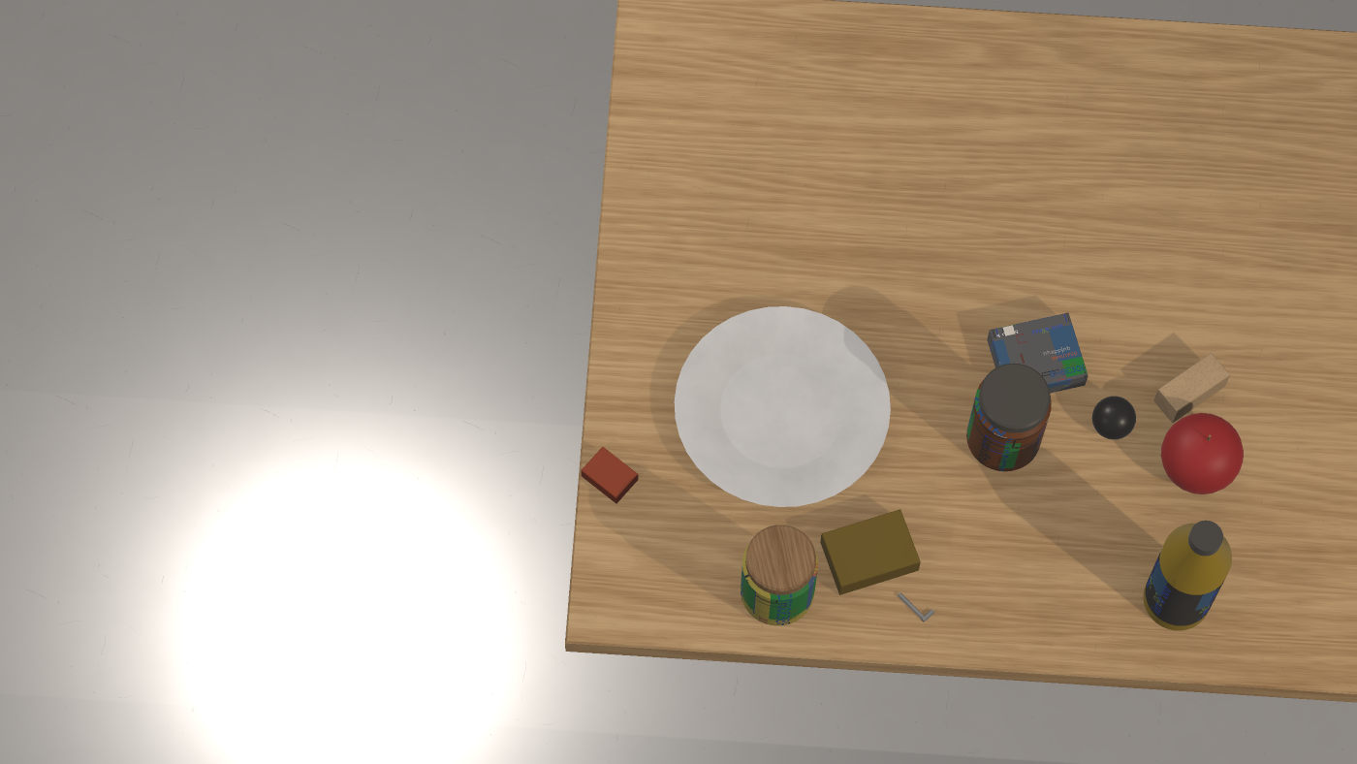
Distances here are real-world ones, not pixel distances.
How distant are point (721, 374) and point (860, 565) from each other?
24.4cm

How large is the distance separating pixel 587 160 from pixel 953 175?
0.95 metres

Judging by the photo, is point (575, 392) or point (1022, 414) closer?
point (1022, 414)

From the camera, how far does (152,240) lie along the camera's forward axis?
4.04m

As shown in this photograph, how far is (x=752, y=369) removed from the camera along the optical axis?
314.6 centimetres

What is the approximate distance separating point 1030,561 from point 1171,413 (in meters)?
0.21

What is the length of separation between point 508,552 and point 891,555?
936 mm

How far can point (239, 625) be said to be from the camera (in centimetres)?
385.1

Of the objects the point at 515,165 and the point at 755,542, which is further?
the point at 515,165

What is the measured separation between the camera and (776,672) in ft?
12.58

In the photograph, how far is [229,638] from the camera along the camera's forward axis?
384.5 centimetres

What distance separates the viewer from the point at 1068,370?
312.3cm

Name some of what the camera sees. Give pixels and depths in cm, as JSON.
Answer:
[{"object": "jar", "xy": [778, 575], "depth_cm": 296.0}, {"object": "ball", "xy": [1114, 418], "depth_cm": 308.9}]

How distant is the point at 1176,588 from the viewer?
9.688 feet

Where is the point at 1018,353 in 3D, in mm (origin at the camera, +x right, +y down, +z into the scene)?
(334, -28, 3130)

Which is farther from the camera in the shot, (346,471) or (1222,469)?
(346,471)

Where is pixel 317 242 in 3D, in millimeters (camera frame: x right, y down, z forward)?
(-459, -177, 4045)

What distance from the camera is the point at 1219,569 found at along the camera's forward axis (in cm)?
292.8
